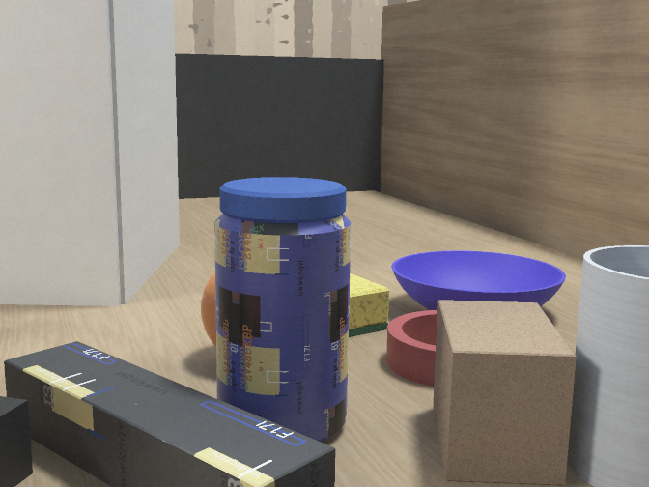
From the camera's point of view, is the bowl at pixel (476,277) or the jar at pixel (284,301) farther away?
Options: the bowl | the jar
the bowl
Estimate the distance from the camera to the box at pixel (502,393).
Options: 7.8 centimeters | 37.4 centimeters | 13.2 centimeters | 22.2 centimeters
37.4 centimeters
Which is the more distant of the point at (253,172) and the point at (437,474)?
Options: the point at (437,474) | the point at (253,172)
the point at (253,172)
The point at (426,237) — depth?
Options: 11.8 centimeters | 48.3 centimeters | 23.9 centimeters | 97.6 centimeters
97.6 centimeters
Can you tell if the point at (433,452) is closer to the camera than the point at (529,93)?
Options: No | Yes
Yes
